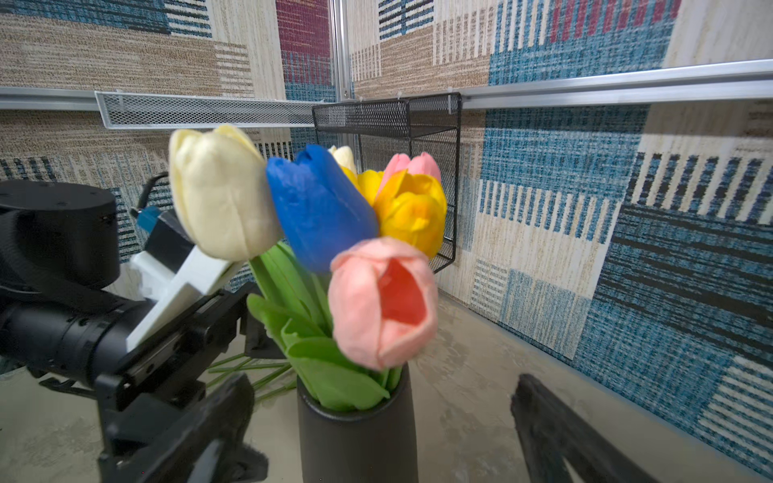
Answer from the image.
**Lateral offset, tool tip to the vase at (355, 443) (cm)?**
left 1.3 centimeters

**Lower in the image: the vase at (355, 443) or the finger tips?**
the vase at (355, 443)

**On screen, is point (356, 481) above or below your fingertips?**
below

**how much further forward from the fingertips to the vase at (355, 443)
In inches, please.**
roughly 1.0 inches

